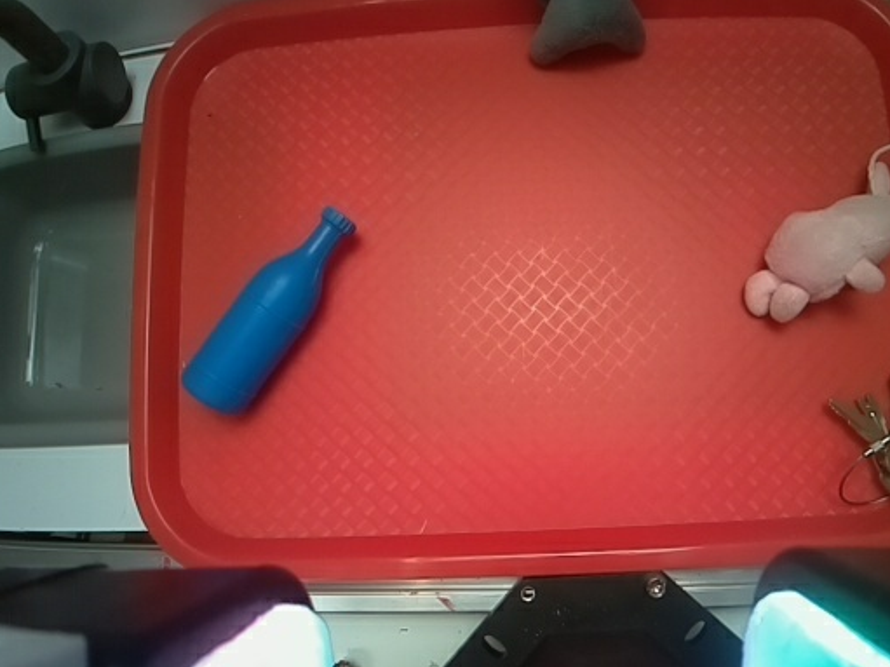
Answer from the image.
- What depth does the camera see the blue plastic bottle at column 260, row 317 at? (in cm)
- 26.9cm
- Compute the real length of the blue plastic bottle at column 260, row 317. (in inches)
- 4.5in
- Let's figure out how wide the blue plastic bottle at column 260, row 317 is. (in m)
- 0.033m
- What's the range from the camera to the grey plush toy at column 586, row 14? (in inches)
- 11.1in
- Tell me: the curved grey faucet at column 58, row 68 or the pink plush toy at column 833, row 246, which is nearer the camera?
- the pink plush toy
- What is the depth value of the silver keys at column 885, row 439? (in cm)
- 27.1cm
